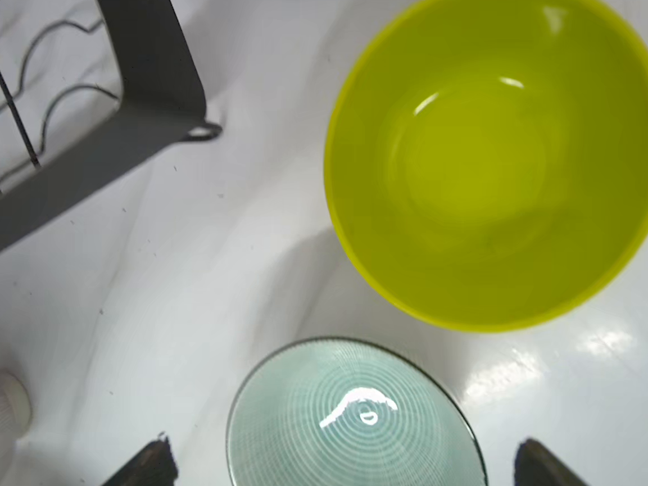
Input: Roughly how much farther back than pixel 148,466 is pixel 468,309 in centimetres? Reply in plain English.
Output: Something like 5.8 centimetres.
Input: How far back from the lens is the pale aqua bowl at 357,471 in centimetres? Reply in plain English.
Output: 20.7 centimetres or so.
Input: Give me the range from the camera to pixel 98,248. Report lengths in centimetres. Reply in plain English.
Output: Its depth is about 25.8 centimetres.
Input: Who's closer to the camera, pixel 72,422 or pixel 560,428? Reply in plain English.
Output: pixel 560,428
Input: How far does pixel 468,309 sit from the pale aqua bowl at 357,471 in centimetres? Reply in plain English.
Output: Estimated: 12.0 centimetres.
